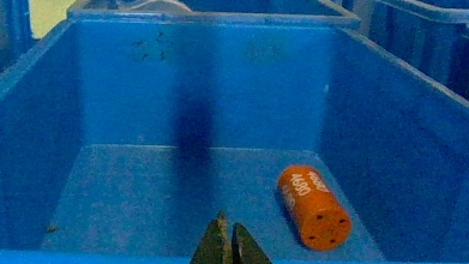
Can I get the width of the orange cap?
4.5 cm
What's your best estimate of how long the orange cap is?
8.1 cm
